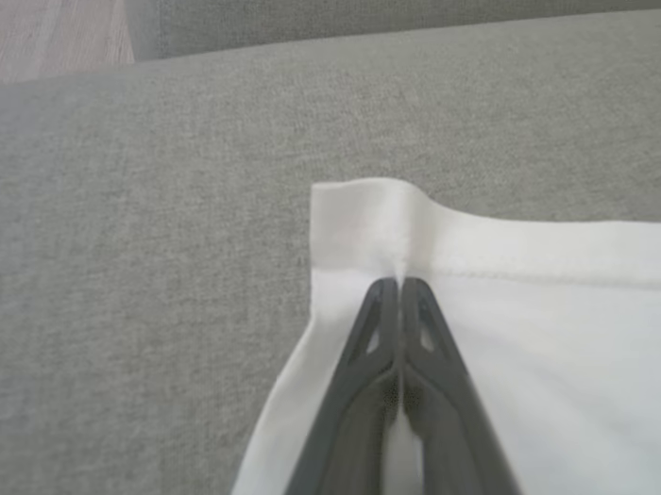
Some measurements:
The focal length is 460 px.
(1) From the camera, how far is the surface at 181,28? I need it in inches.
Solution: ~12.1 inches
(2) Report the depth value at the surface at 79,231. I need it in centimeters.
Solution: ~12.6 centimeters
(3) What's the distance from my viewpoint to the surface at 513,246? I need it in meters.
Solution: ~0.107 meters
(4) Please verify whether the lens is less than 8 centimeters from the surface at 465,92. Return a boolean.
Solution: false
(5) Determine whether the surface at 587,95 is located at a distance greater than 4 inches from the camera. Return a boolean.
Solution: true
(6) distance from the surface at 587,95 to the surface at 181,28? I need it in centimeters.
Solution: ~26.0 centimeters
